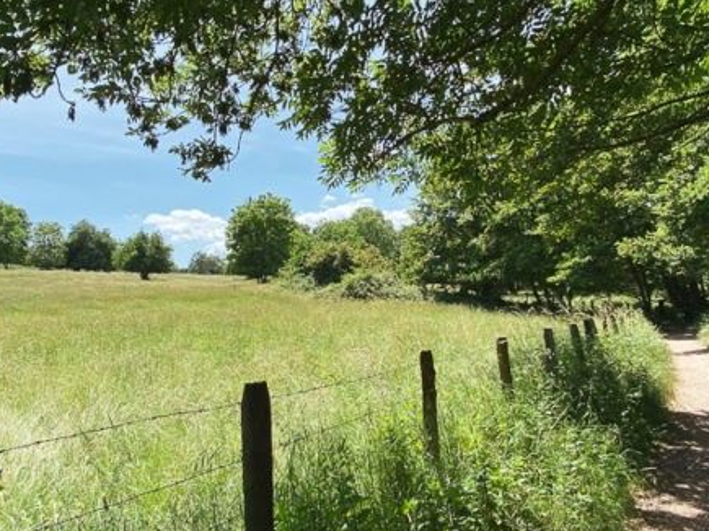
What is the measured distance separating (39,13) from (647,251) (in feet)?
68.8

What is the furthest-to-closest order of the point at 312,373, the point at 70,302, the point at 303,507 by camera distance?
1. the point at 70,302
2. the point at 312,373
3. the point at 303,507

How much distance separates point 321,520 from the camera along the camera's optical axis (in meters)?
3.51

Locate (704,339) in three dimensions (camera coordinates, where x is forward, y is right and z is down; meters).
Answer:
(21.10, 11.36, 2.34)

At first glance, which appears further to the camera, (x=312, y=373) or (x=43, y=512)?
(x=312, y=373)

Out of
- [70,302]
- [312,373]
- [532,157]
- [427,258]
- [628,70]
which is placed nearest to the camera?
[628,70]

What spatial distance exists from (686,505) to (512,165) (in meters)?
3.69

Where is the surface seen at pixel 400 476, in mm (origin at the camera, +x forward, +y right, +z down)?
(4264, 291, 1399)

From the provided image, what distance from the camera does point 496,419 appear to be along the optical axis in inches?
217

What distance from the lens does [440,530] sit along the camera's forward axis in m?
3.72

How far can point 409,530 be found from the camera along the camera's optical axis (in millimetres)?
3607

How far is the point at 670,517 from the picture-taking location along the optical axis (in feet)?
19.4

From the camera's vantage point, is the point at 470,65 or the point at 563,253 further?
the point at 563,253

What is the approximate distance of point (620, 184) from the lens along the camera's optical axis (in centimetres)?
833

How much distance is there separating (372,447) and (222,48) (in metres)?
2.97

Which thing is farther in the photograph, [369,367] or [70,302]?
[70,302]

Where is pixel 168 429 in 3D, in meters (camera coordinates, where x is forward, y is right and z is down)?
(6.51, -1.97, 1.71)

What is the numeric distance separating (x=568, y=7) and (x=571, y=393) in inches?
177

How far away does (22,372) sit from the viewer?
11244mm

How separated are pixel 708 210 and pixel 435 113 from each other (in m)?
5.38

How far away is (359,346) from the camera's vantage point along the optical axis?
14845mm

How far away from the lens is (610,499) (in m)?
5.21

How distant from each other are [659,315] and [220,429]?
33.0 meters
